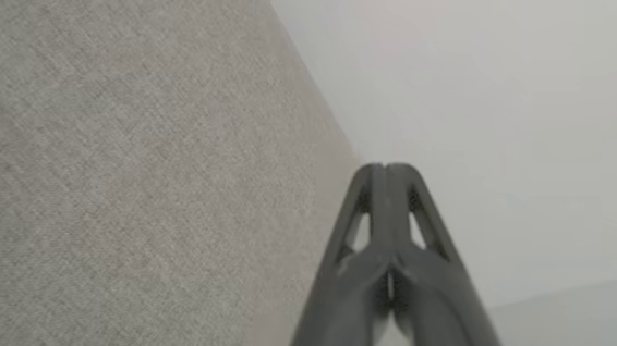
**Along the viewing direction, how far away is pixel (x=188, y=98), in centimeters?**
around 28.6 centimeters

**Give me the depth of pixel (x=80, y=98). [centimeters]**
around 22.7 centimeters

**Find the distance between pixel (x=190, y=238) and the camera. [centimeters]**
around 25.7 centimeters

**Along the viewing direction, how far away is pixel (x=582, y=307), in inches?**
around 35.3 inches

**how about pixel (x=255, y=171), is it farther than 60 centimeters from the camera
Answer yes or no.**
no

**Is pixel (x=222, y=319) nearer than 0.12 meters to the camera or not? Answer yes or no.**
no

